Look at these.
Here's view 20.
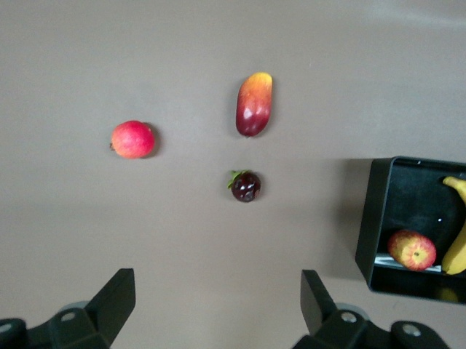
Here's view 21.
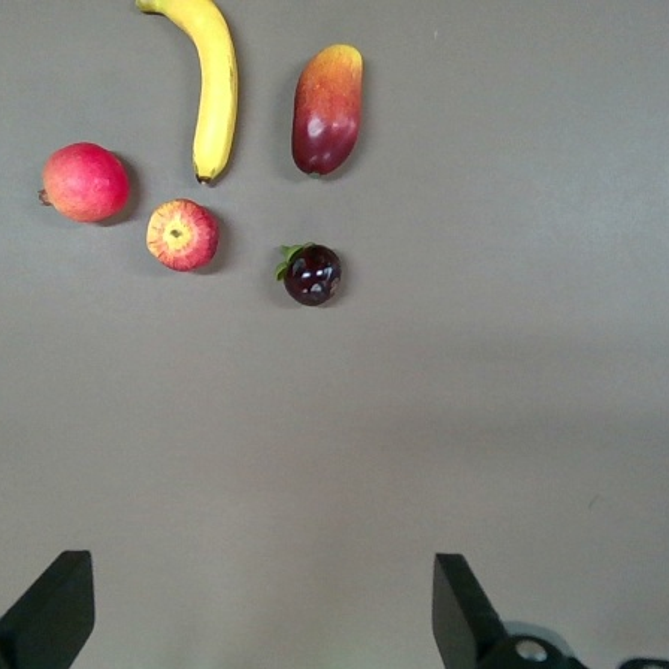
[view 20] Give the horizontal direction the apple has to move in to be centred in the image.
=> Left.
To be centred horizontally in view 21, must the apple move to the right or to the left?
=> Right.
